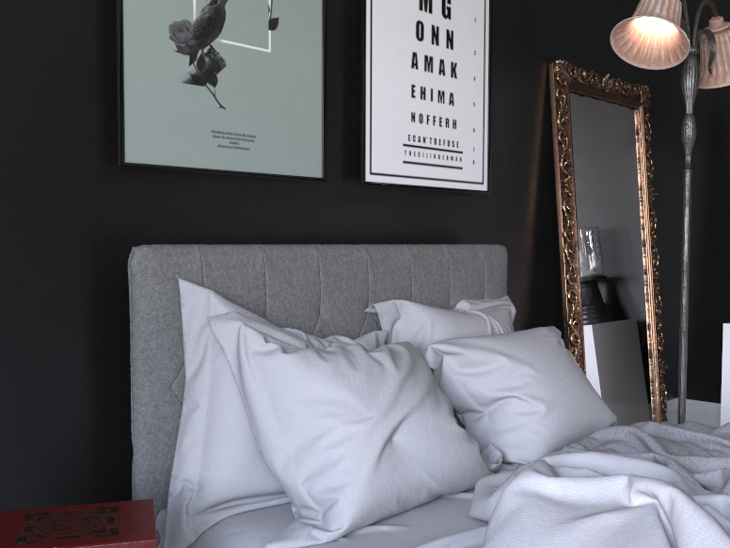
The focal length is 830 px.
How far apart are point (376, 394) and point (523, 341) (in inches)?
32.3

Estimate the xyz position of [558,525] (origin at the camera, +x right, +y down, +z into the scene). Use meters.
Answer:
(0.39, 0.51, 1.68)

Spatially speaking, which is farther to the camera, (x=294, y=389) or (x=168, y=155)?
(x=168, y=155)

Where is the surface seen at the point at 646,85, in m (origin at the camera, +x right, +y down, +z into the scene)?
(1.63, -1.09, 4.77)

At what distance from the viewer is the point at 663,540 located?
5.24 feet

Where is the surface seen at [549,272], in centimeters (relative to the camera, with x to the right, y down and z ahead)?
(92, -1, 411)

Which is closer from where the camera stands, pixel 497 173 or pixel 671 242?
pixel 497 173

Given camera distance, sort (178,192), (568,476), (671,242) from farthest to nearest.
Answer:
(671,242) > (178,192) > (568,476)

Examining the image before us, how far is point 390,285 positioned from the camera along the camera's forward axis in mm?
3033

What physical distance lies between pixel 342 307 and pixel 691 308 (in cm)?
311

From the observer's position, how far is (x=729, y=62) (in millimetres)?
3829

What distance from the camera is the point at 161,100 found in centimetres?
248

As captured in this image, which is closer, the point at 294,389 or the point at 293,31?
the point at 294,389

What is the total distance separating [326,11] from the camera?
2.92 meters

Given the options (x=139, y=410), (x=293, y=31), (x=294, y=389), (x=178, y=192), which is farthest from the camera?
(x=293, y=31)

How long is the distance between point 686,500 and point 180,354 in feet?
4.68

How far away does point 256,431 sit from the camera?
223 centimetres

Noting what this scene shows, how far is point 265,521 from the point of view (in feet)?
7.13

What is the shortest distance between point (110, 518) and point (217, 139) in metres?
1.25

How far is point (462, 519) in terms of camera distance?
2.18 metres

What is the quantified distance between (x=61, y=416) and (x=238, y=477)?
1.75 feet

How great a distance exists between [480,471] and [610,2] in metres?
3.05

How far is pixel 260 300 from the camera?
261 cm
